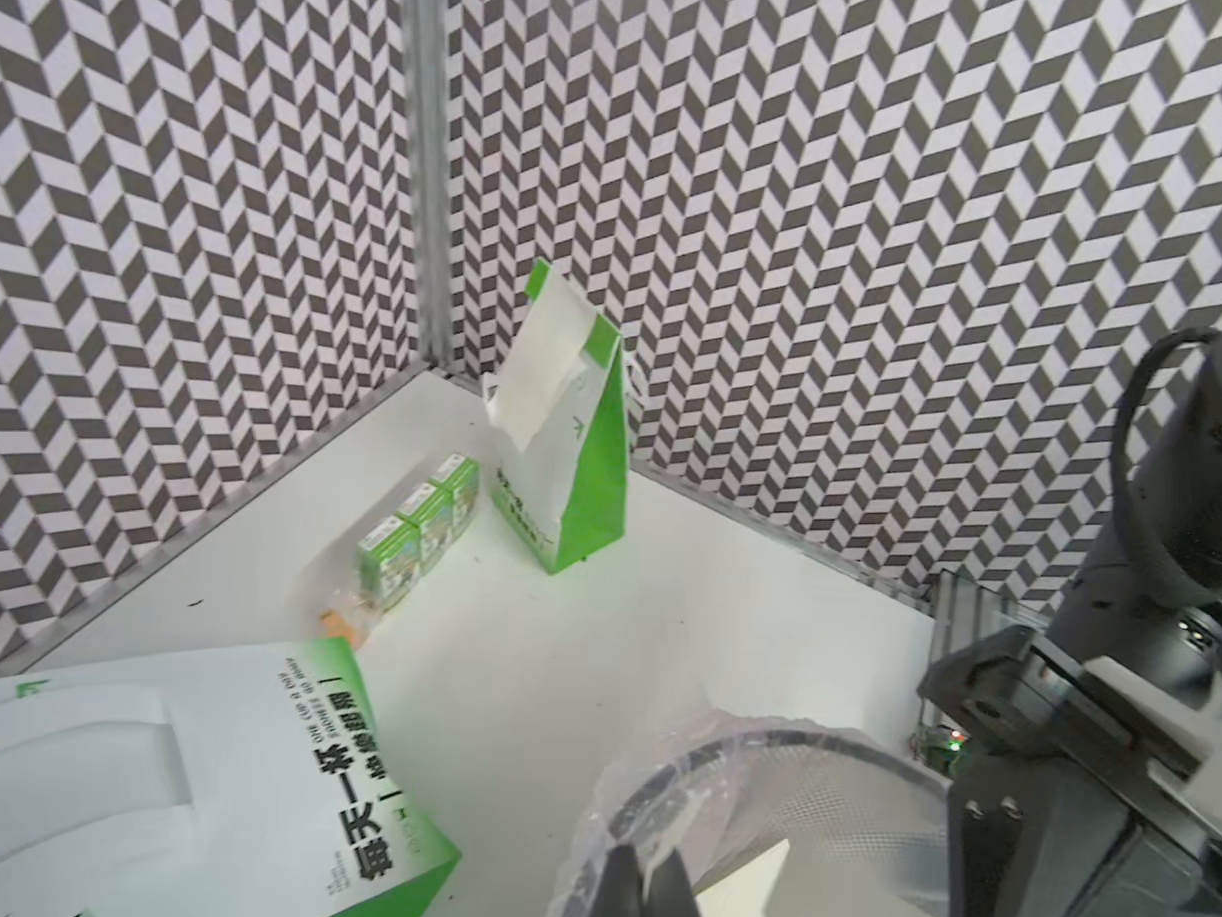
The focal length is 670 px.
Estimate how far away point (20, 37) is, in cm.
40.1
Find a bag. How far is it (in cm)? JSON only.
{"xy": [552, 399], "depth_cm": 56.8}
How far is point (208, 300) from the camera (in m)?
0.579
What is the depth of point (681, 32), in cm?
59.0
